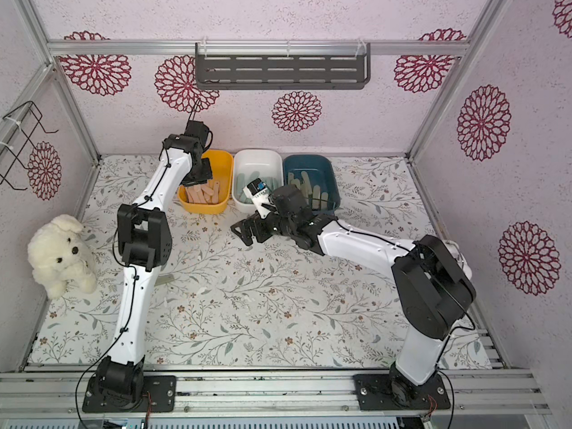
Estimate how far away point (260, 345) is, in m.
0.823
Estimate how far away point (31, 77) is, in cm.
90.7
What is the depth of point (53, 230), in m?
0.799
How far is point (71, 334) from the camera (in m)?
0.842
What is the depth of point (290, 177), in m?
1.167
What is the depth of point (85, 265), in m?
0.873
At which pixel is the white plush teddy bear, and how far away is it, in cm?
(60, 255), 78.5 cm
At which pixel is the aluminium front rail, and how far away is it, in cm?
(75, 391), 70.0 cm
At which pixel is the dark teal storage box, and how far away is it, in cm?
(320, 169), 116.3 cm
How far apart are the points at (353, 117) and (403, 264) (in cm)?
77.6
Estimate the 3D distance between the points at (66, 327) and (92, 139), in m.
0.645
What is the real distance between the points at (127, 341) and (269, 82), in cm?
73.5
